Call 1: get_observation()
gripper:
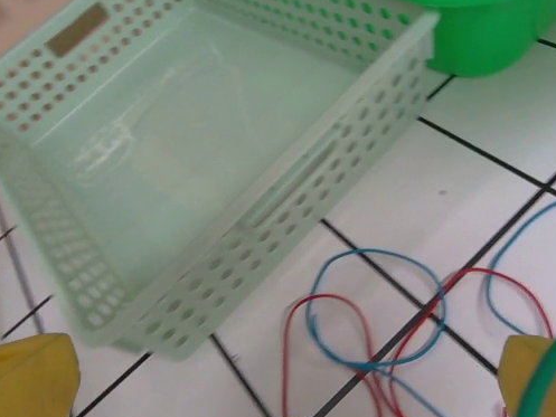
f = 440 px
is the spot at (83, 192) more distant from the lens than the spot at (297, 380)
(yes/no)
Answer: Yes
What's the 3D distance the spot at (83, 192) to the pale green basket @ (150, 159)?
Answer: Around 0.066 meters
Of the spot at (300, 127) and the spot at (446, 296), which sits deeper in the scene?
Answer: The spot at (300, 127)
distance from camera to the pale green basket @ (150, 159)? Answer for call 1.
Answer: Around 0.375 meters
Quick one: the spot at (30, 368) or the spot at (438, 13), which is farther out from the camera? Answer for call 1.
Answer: The spot at (438, 13)
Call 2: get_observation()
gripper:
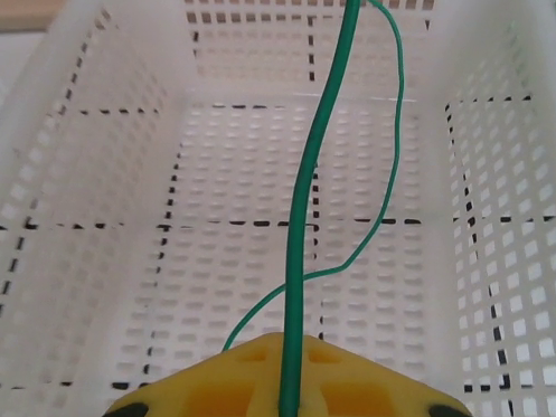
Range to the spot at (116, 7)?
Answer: Around 0.271 meters
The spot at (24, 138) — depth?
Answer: Around 0.216 meters
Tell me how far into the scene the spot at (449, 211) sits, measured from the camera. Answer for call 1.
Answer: Around 0.261 meters
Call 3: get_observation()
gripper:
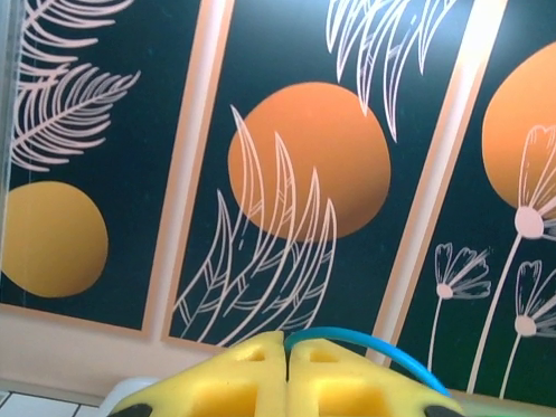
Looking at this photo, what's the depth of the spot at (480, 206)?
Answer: Around 0.641 meters
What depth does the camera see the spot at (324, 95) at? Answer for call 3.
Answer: Around 0.595 meters
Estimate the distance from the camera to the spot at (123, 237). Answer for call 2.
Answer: Around 0.283 meters
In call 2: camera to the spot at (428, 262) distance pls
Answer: Around 0.267 meters
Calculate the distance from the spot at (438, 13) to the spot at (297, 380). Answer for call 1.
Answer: Around 0.212 meters
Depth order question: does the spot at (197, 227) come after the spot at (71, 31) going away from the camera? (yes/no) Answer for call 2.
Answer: Yes
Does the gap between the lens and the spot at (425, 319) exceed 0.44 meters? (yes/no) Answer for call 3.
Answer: Yes
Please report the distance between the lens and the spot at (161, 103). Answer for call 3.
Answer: Around 0.593 meters
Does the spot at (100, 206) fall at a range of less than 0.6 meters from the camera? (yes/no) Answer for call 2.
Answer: Yes
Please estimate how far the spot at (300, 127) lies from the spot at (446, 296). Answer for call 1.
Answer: Around 0.163 meters
